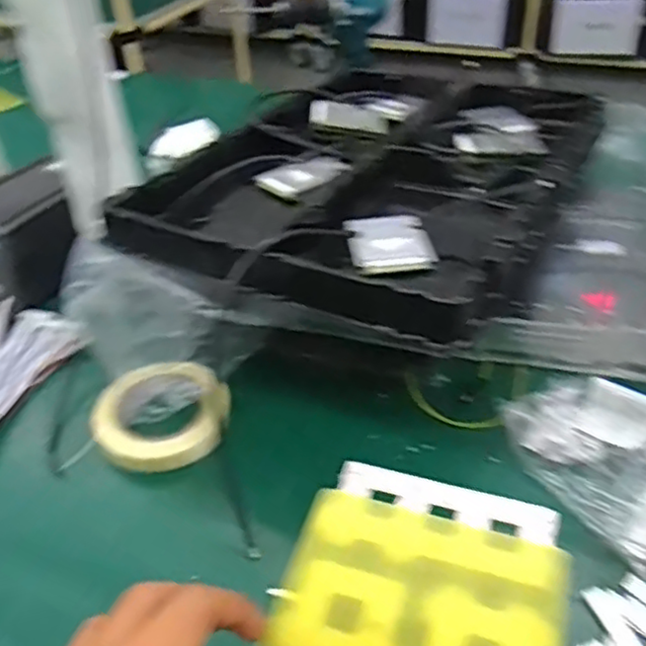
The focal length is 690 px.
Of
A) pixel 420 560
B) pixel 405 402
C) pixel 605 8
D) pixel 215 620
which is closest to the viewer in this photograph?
pixel 215 620

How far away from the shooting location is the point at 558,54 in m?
2.53

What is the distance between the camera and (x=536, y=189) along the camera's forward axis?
1.892 ft

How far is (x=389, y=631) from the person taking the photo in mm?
338

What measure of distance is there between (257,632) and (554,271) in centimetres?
43.4

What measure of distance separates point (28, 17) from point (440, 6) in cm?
233.8

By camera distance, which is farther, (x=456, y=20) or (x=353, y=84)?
(x=456, y=20)

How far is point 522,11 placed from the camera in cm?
250.9

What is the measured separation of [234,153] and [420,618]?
0.52 meters

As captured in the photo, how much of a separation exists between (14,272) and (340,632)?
1.829 ft

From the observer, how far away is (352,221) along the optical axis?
0.61 metres

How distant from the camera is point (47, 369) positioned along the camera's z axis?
0.68m

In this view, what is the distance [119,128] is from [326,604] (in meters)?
0.51

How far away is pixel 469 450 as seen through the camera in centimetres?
60.5

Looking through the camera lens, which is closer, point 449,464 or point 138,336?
point 449,464

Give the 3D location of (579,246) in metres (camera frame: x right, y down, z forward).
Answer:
(0.241, -0.072, 0.646)

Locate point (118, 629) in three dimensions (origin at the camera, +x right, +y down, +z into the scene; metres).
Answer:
(-0.088, 0.131, 0.294)

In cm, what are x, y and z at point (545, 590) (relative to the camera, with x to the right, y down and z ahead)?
(11.4, 13.6, 35.1)

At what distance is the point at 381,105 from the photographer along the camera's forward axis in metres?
0.84

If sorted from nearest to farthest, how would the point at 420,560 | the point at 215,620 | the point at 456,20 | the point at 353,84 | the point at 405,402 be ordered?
the point at 215,620
the point at 420,560
the point at 405,402
the point at 353,84
the point at 456,20

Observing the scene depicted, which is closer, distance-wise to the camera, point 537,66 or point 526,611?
point 526,611

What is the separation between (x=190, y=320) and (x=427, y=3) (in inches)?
93.05

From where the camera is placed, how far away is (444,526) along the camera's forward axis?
382mm
